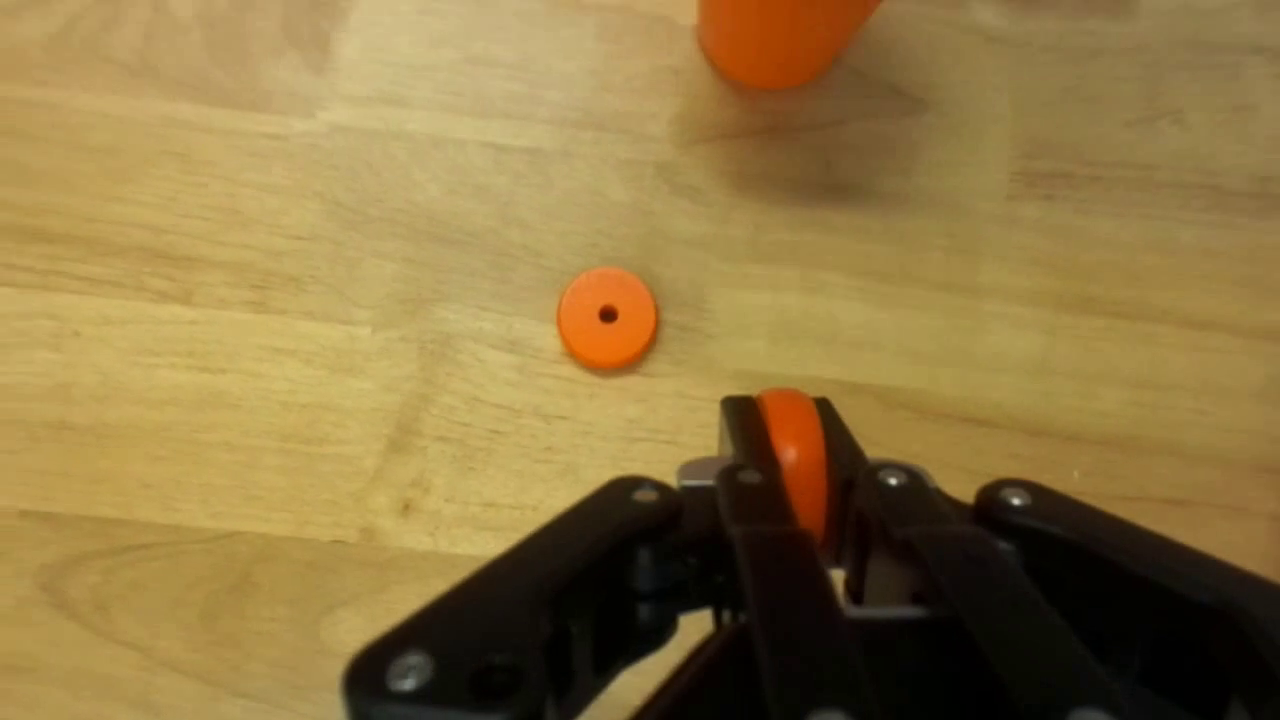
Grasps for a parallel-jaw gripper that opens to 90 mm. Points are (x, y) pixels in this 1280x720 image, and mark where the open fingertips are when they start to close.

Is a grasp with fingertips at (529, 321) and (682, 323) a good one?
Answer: Yes

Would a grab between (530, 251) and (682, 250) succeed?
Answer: No

